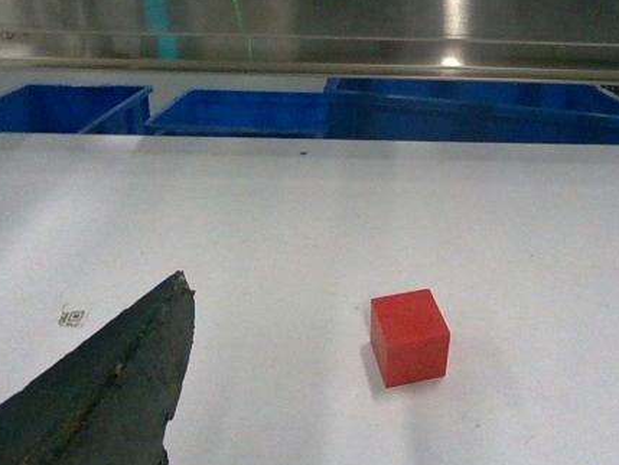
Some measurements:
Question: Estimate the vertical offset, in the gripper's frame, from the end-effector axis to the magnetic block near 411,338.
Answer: 6.1 inches down.

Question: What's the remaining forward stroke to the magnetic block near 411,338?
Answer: 5.5 inches forward.

